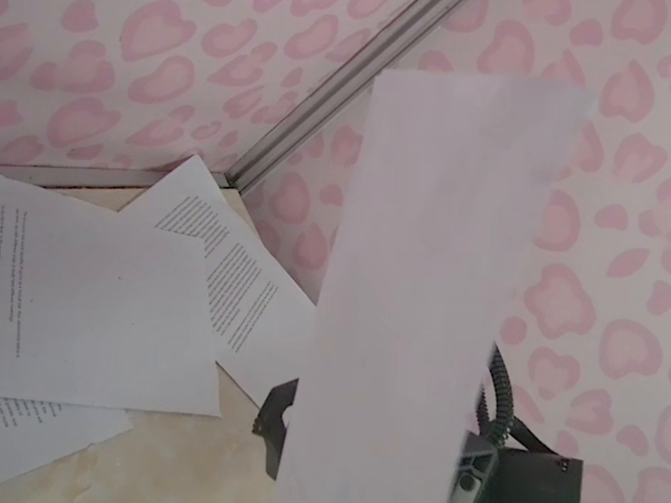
Between point (540, 288) and point (535, 221), the lens is nearest to point (535, 221).
Between point (578, 225) and point (104, 434), the lens is nearest to point (104, 434).
The range from the camera to point (136, 212) is 72.7cm.
Point (566, 66) is at a depth of 70.0cm.
The estimated distance from point (578, 225) to point (294, 69) is 38.9cm.
